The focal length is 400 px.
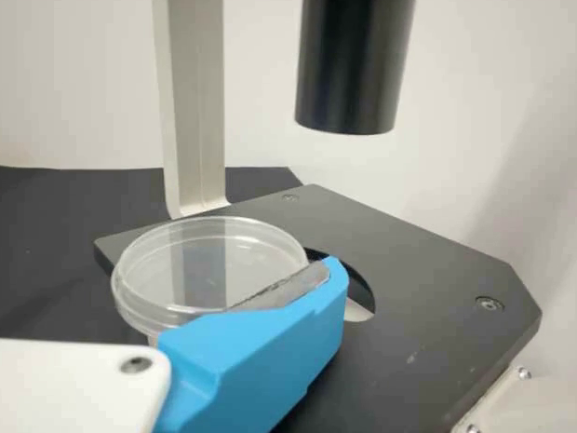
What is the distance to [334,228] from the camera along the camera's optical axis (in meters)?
0.244

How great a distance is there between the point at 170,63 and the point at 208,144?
0.056 metres

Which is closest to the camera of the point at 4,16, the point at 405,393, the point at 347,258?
the point at 405,393

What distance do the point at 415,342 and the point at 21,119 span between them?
0.825 m

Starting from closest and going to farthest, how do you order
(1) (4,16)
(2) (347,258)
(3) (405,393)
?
1. (3) (405,393)
2. (2) (347,258)
3. (1) (4,16)

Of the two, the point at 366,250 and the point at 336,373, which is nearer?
the point at 336,373

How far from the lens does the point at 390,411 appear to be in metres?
0.132

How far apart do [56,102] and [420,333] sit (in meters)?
0.777

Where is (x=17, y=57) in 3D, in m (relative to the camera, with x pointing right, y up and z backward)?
(-0.465, 0.273, -0.699)

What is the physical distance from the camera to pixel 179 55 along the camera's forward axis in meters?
0.243

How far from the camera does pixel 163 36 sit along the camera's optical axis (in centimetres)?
23.8

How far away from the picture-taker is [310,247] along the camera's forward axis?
0.223 metres

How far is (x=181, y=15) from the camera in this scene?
0.235 meters

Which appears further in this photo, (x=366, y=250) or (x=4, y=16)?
(x=4, y=16)

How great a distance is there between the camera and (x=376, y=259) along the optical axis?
216 millimetres

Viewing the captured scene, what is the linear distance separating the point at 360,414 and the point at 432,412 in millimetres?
24

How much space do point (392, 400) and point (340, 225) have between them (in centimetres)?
12.6

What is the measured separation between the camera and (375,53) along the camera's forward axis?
0.147 meters

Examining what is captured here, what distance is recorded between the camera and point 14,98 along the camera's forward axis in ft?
2.391

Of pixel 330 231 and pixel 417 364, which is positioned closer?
pixel 417 364

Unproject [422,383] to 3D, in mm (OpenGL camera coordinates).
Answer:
(47, -58, -144)

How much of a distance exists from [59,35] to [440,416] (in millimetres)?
793

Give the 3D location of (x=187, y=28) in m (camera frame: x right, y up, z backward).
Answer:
(-0.059, 0.111, -0.240)
